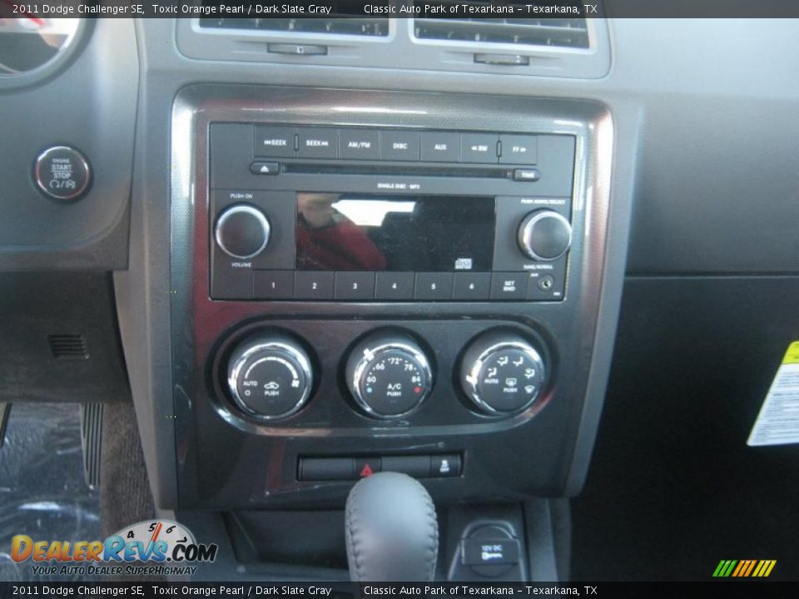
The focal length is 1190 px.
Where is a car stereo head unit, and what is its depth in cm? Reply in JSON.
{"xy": [389, 215], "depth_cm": 64.7}
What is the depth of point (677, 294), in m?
0.728
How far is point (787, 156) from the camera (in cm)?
70.1
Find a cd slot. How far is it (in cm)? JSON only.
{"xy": [395, 169], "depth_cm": 64.2}
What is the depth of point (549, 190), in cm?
66.0
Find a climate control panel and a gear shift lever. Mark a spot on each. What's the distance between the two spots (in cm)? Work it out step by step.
Climate control panel: pixel (388, 374), depth: about 65.4 cm
Gear shift lever: pixel (390, 530), depth: about 59.0 cm
Gap in the image plane: about 7.3 cm
Depth gap = 65.4 - 59.0 = 6.4 cm
Straight-line distance = sqrt(gap in the image plane^2 + depth gap^2) = sqrt(7.3^2 + 6.4^2) = 9.7 cm
